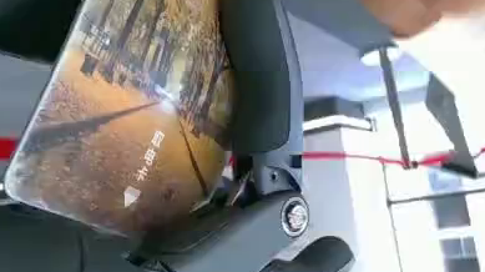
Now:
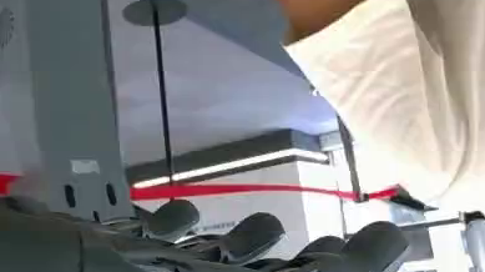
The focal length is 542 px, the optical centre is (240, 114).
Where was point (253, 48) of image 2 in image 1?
[306, 15]
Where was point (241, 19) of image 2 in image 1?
out of view
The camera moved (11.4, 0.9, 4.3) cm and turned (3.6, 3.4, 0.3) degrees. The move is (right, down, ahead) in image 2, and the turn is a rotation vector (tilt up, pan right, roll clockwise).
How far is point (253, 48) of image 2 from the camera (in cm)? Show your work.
Match in image 1: (306, 15)
Lens distortion: small
With the camera's turn undone = (306, 15) rotated by (-3.6, -3.4, -0.3) degrees = (273, 50)
Shift in x = 273 − 253 = 20 px
Pixels from centre = 273 − 240 = 33 px
Depth = (focal length × move right − pixels from centre × move ahead) ÷ shift = (542 × 11.4 − 33 × 4.3) ÷ 20 = (6178.8 − 141.9) ÷ 20 = 6036.9 ÷ 20 = 301.8 cm
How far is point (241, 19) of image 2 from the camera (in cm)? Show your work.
Match in image 1: out of view, so can't triangulate
Depth by eye ≈ 260.7 cm
